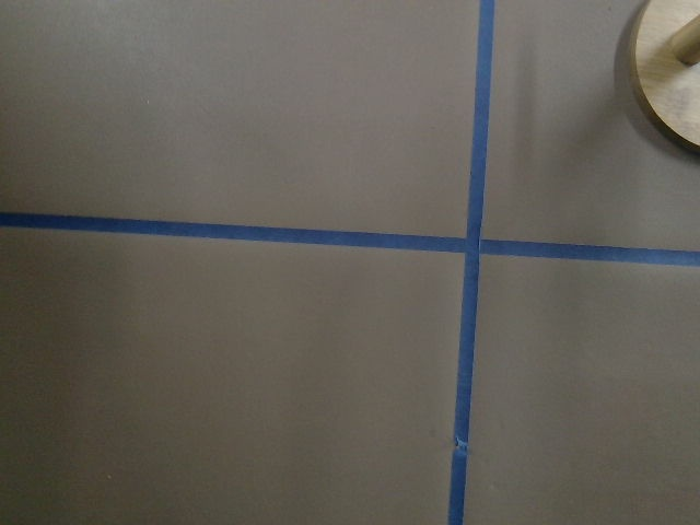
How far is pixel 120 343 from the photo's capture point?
349 millimetres

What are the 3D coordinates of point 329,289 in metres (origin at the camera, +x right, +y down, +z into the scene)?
(-0.014, 0.016, 0.344)

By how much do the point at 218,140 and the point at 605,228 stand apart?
0.873ft

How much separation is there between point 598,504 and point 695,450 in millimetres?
73

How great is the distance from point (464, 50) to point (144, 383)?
12.28 inches

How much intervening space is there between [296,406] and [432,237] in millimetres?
146

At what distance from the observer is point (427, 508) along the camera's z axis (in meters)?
0.339

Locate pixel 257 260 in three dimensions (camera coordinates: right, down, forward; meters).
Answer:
(-0.063, -0.003, 0.346)

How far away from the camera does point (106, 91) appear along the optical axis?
0.351 m

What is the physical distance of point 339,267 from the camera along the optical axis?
34.3 centimetres

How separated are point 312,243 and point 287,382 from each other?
0.313 ft

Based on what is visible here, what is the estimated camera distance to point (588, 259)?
0.337m

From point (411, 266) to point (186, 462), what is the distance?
20.3 cm

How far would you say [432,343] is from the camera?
1.116 feet

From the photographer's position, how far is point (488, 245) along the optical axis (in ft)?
1.114

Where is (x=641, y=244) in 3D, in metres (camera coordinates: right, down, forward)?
(0.192, -0.014, 0.335)

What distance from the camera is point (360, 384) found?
0.342 metres

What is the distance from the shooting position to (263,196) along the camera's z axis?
1.135ft
